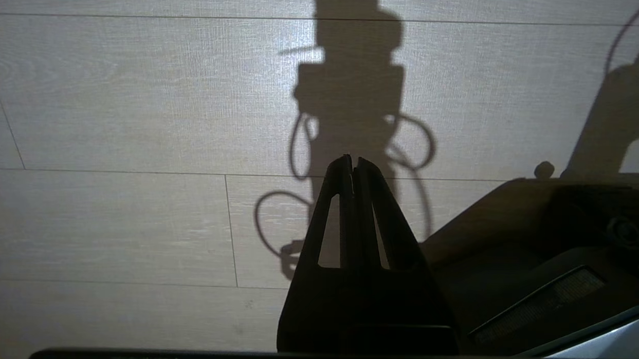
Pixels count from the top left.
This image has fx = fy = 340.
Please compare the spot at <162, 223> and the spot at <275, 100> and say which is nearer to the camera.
the spot at <275, 100>
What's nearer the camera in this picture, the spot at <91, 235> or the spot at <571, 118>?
the spot at <571, 118>
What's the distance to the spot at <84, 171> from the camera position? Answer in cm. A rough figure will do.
47 centimetres
